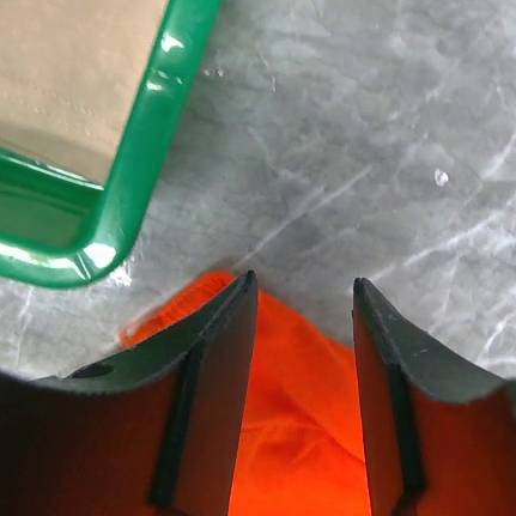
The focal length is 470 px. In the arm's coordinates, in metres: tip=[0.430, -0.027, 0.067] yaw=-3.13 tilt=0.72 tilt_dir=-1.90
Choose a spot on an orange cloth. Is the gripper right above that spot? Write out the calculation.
Orange cloth: at (302, 450)
Spot straight below the gripper: (274, 249)
Error right in the image ≈ 0.008 m
Error up in the image ≈ -0.087 m
Image right, in the arm's axes = (cos(yaw), sin(yaw)) = (cos(-3.13), sin(-3.13)) = (-1.000, -0.012)
Image up, in the arm's axes = (-sin(yaw), cos(yaw)) = (0.012, -1.000)
Move = error right · image right + error up · image up = 0.008 · (-1.000, -0.012) + (-0.087) · (0.012, -1.000) = (-0.009, 0.087) m
New position = tip + move = (0.430, -0.027) + (-0.009, 0.087) = (0.421, 0.060) m
Length of the move = √((-0.009)² + 0.087²) = 0.087 m
Lined up (within 0.02 m)? 0.087 ≥ 0.02, so no
